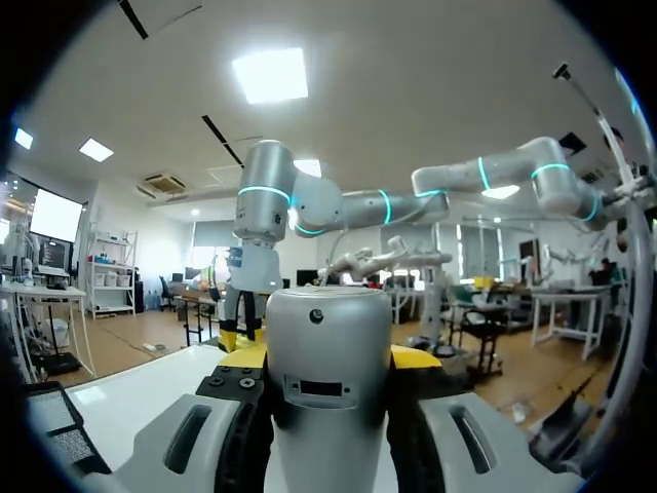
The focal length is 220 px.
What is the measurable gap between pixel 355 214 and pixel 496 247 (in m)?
5.185

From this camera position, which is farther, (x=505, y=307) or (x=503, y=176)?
(x=505, y=307)

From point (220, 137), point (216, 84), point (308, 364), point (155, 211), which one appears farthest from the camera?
point (155, 211)

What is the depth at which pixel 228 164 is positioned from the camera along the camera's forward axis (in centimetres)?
284.4

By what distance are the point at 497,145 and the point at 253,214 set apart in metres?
3.125

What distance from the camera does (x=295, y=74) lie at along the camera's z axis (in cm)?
132.7

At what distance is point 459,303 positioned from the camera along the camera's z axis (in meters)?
2.041

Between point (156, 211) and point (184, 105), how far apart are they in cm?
389.8

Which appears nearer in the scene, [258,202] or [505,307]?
[258,202]

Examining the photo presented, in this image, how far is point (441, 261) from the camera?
71.22 inches

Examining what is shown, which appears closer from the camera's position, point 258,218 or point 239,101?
point 258,218

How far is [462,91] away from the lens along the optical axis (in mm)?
1354

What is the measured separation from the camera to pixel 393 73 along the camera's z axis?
1.330 metres

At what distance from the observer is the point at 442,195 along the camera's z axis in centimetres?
57.4

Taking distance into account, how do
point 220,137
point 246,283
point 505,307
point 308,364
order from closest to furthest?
point 308,364 < point 246,283 < point 505,307 < point 220,137

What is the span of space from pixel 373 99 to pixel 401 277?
4.147 meters

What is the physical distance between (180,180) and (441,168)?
4151mm

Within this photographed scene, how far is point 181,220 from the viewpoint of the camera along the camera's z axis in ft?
15.832

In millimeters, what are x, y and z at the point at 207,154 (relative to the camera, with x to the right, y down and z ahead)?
(-1779, -1408, 2476)

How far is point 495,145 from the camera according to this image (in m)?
2.003

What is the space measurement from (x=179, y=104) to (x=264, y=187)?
2.300 m

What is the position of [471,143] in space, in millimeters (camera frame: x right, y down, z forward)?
(1769, -1419, 2109)

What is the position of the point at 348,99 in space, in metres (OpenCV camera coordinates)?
(0.145, -1.498, 1.715)
